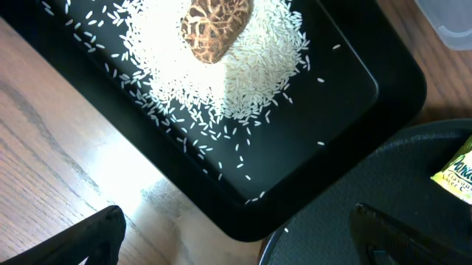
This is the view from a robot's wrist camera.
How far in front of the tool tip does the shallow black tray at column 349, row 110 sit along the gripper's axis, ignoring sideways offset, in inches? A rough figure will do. 5 in
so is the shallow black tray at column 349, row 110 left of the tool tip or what No
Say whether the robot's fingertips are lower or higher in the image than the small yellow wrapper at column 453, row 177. Lower
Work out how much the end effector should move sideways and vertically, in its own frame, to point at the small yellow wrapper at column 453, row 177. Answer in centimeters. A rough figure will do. Right 20 cm / down 6 cm
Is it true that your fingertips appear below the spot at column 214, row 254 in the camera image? No
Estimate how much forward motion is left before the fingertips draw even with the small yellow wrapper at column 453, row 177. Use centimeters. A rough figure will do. 11 cm
